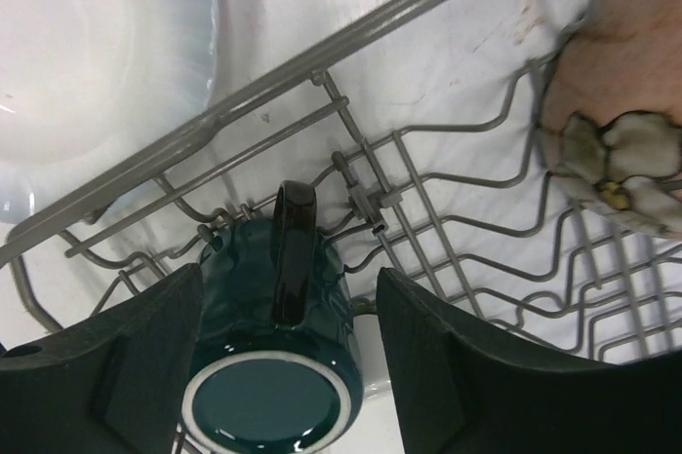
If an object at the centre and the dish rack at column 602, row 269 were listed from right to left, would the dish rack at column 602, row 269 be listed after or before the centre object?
before
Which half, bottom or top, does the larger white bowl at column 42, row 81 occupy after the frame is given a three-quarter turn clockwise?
bottom
